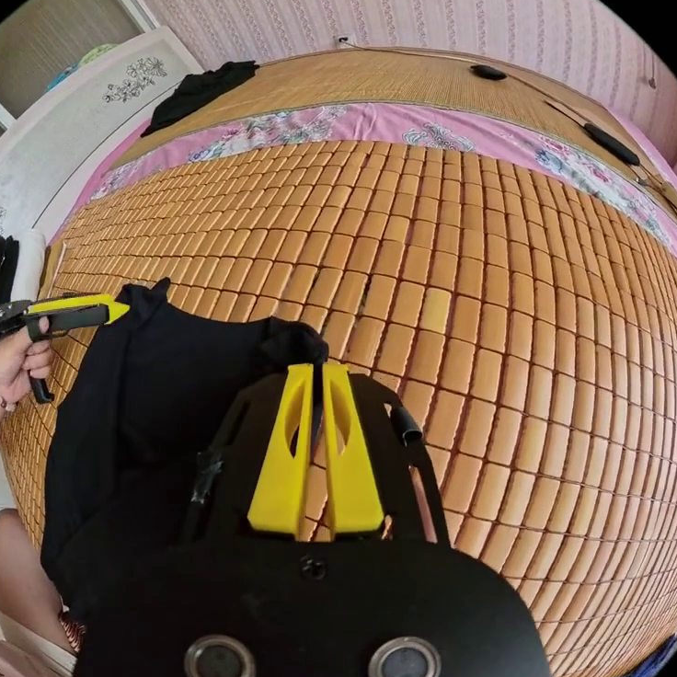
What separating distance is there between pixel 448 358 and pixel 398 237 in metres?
0.115

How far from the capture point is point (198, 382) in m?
0.198

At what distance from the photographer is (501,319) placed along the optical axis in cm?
17.7

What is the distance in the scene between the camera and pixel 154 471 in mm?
175

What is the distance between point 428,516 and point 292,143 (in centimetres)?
44.9

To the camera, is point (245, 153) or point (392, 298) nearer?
point (392, 298)

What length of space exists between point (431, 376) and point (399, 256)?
0.342ft

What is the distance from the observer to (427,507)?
2.37 inches

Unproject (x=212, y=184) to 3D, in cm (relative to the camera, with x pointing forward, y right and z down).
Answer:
(32.9, -18.3, -23.9)

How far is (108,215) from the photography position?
40.9 centimetres

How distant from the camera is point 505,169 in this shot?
244 mm

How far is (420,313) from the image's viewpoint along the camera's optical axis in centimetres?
19.0

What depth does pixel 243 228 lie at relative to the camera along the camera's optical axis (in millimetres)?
262

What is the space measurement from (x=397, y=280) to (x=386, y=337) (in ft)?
0.166

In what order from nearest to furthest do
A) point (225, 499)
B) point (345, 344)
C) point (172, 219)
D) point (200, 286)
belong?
point (225, 499) → point (345, 344) → point (200, 286) → point (172, 219)

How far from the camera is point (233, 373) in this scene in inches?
7.68

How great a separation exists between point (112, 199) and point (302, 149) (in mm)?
538

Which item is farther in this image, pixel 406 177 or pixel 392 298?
pixel 406 177

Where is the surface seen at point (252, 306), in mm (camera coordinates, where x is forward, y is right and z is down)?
(220, -75, -29)

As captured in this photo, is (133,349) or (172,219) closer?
(133,349)

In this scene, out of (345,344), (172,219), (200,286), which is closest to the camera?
(345,344)

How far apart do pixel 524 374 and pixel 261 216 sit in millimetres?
289

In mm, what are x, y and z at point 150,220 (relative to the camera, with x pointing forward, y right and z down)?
(330, -298, -202)
